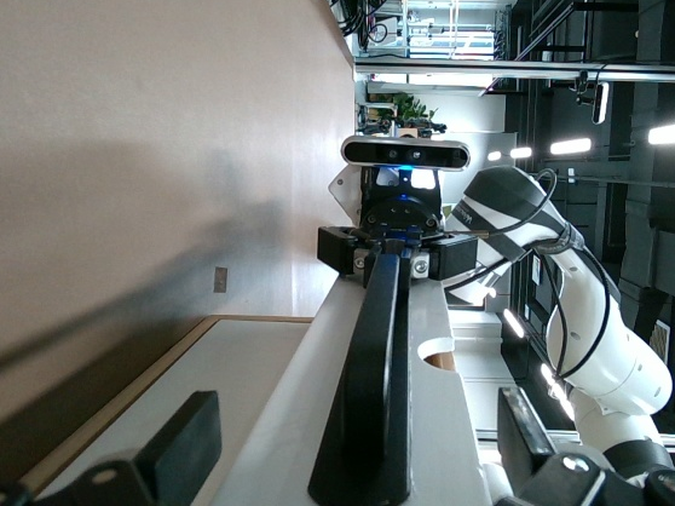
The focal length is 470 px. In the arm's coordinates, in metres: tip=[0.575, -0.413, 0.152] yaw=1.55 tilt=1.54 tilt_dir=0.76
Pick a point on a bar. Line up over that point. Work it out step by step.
Bar: pixel (381, 350)
Spot straight below the gripper: (361, 398)
Gap right in the picture: about 0.010 m
Gap up in the picture: about 0.020 m
Picture right, in the arm's axes = (cos(yaw), sin(yaw)) = (cos(1.55), sin(1.55)) = (0.021, 1.000)
Picture up, in the arm's axes = (-sin(yaw), cos(yaw)) = (-1.000, 0.021)
Move = gap right * picture right + gap up * picture up = 0.010 * (0.021, 1.000) + 0.020 * (-1.000, 0.021) = (-0.020, 0.010) m
New position = tip + move = (0.575, -0.413) + (-0.020, 0.010) = (0.555, -0.403) m
Distance to move = sqrt((-0.020)^2 + 0.010^2) = 0.022 m
Already lined up (within 0.02 m)? 0.022 >= 0.02, so no
